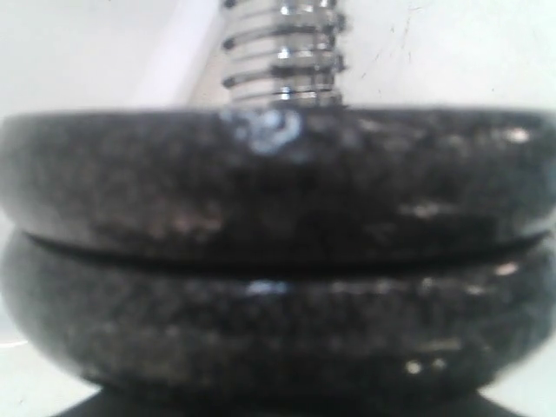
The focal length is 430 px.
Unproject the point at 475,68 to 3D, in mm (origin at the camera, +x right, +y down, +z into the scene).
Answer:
(81, -49, 175)

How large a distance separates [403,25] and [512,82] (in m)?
0.051

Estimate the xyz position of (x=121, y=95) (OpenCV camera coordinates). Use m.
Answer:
(-0.061, -0.037, 0.170)

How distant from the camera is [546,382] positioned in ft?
0.597

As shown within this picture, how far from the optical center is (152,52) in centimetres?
17.4

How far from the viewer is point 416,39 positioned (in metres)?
0.173

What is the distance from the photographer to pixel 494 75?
176 millimetres

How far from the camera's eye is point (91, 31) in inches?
6.83

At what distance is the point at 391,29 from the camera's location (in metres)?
0.172

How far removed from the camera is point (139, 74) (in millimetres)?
172

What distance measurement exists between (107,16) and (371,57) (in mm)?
107

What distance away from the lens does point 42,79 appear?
0.559 feet

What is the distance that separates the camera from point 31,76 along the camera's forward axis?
0.170 m

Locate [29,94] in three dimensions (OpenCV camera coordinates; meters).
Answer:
(-0.096, -0.037, 0.169)
